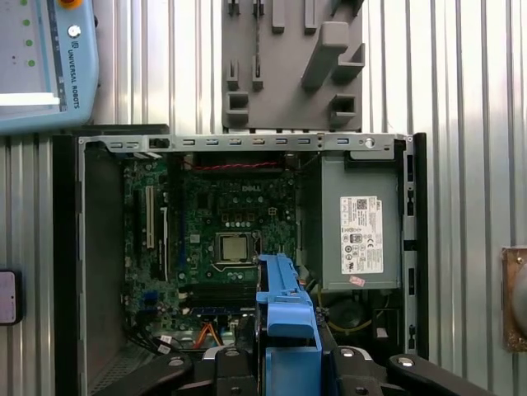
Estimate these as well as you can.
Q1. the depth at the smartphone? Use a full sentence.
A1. The camera sees the smartphone at a depth of 0.457m.

